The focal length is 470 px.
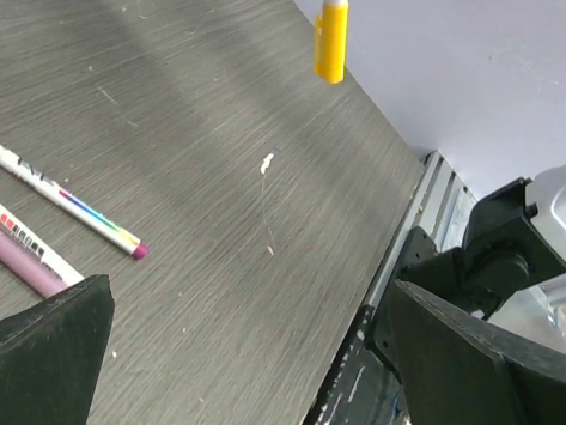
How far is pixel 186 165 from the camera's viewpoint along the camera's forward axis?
36.4 centimetres

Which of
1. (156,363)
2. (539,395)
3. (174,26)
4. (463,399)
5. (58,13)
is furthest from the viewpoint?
(174,26)

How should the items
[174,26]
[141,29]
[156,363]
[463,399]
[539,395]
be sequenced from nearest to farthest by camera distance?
[539,395], [463,399], [156,363], [141,29], [174,26]

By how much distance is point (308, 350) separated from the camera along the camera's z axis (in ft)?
1.18

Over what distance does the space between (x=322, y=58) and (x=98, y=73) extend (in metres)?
0.20

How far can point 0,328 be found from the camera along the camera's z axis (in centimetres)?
9.4

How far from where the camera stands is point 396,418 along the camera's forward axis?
381mm

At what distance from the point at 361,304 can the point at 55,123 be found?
11.82 inches

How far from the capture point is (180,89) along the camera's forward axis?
40.0 cm

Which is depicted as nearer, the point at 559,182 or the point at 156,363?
the point at 156,363

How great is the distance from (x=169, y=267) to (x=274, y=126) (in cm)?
21.3

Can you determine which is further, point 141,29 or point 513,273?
point 141,29

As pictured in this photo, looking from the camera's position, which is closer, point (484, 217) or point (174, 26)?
point (484, 217)

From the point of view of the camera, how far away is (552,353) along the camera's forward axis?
9.0cm

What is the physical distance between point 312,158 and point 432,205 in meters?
0.22

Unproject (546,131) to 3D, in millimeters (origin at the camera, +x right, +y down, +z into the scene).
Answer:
(353, -109, 652)

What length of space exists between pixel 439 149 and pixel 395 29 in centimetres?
18.5

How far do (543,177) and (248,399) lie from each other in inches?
11.19

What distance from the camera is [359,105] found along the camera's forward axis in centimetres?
62.2

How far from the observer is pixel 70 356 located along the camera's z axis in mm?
110

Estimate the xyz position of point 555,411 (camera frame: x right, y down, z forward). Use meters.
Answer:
(0.040, 0.029, 0.069)

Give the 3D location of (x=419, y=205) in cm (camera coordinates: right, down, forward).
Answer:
(17.0, -0.8, 59.9)

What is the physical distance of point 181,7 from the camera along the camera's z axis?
45.9 cm
